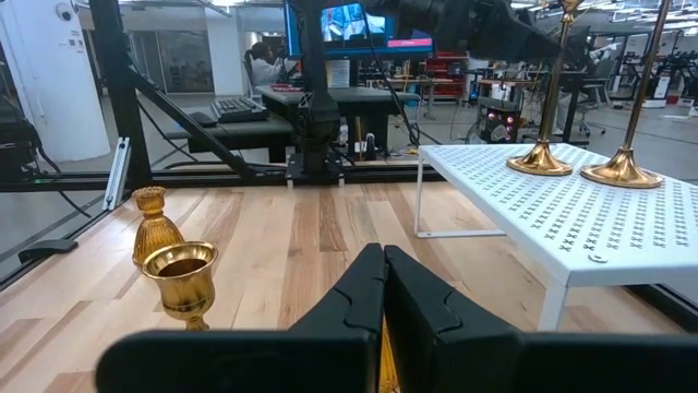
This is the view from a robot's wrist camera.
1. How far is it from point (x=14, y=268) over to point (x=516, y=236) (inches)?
about 22.5 inches
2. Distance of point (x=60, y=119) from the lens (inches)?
about 126.8 inches
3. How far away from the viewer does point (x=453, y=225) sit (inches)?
about 22.2 inches
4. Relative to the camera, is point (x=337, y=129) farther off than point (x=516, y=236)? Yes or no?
yes
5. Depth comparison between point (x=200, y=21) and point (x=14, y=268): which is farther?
point (x=200, y=21)
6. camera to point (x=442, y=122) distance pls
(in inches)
about 153.1 inches
